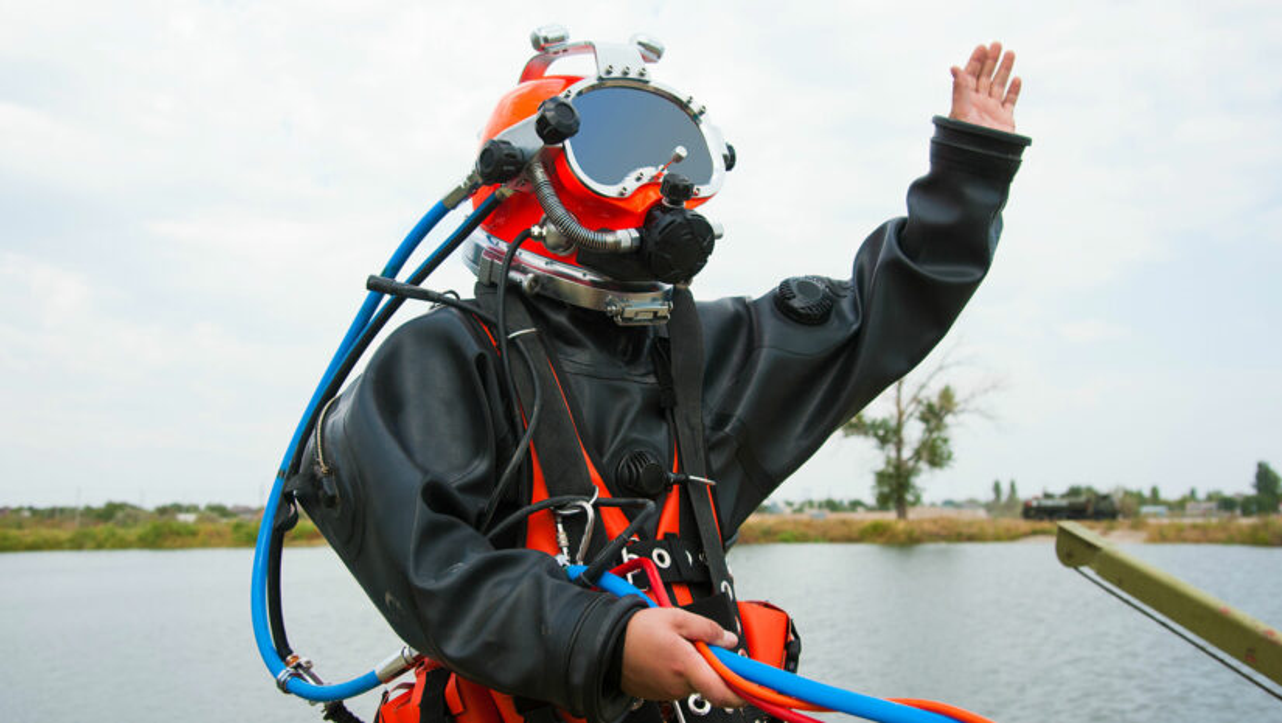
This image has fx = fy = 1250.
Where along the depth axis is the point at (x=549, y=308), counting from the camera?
About 5.1 feet from the camera.

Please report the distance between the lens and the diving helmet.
It's 5.0 feet away.

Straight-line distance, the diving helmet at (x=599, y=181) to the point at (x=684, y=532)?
Best guess: 1.4 feet.

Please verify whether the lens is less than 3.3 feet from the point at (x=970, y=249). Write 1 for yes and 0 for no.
0

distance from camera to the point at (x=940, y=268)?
Maybe 5.4 feet.

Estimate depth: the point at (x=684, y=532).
That's 4.9 feet.

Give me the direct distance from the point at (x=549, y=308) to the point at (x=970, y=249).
Looks like 1.8 feet.

